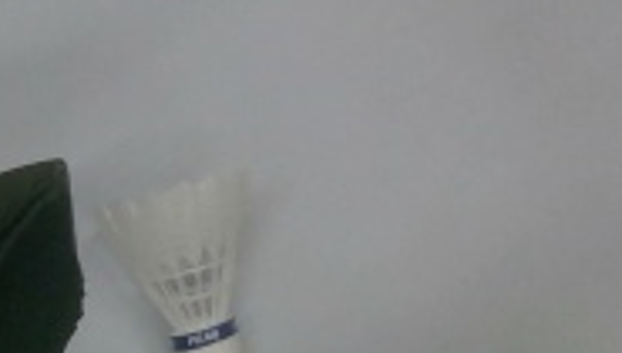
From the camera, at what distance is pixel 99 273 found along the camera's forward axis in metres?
0.300

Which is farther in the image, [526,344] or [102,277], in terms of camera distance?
[526,344]

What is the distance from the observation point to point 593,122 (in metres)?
0.389

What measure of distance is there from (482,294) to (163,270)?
0.152 m

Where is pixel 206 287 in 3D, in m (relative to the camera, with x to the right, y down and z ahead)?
(-0.039, 0.042, 0.276)

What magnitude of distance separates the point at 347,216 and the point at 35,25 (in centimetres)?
16.7

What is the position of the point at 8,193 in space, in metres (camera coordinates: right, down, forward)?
(-0.035, 0.002, 0.083)

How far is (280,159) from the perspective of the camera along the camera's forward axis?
33.6cm

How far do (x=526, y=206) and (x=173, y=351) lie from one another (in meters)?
0.182

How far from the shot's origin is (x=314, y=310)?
31.6 centimetres

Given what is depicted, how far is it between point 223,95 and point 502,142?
0.467ft

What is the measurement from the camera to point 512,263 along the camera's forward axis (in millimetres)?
348

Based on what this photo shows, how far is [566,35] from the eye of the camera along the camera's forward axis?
1.329ft

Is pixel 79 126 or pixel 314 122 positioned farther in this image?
pixel 314 122

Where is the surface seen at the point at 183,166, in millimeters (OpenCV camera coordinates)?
(-57, -5, 324)

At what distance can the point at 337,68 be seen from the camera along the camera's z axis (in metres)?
0.361

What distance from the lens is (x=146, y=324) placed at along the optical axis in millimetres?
297

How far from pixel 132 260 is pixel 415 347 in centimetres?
13.1

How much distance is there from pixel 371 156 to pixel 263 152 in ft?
0.171

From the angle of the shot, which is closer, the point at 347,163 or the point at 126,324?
the point at 126,324

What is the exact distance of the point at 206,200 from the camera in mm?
264
